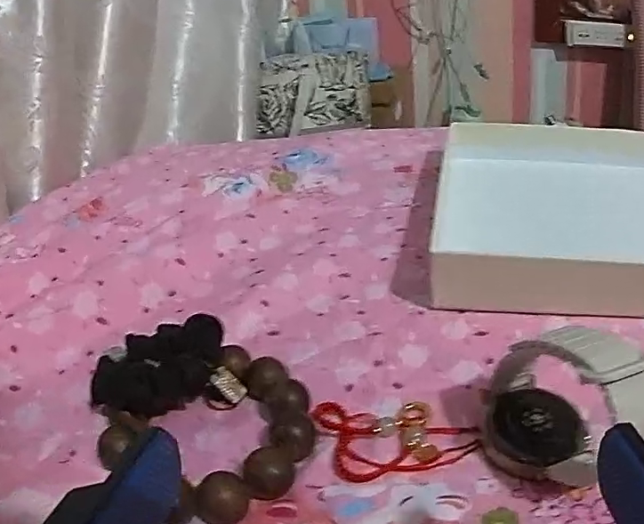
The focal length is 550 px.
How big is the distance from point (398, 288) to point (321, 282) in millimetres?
44

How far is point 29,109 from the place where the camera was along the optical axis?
0.469 m

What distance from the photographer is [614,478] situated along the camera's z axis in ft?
0.298

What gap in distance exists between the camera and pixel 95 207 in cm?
43.5

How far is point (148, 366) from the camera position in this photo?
0.724ft

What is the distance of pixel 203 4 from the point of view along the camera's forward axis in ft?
2.255

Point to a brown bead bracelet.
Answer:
[252, 437]

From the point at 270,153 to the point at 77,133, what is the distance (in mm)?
220

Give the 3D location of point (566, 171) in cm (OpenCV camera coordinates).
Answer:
(19.9, -7.7, 41.7)

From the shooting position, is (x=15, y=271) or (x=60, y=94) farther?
(x=60, y=94)

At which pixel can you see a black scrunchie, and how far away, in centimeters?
(158,365), 22.3 centimeters

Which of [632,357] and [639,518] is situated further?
[632,357]

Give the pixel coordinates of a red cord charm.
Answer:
(386, 447)

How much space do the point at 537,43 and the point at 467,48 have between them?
0.550ft

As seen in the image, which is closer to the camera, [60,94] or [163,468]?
[163,468]

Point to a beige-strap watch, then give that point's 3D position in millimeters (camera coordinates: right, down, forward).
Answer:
(540, 425), at (80, 60, 185)

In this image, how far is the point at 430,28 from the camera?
1180mm

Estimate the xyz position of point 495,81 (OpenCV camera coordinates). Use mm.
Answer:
(398, -430, 1202)

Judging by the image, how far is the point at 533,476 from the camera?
0.174 metres

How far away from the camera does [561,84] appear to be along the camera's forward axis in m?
1.172

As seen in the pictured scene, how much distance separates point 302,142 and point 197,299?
10.31 inches
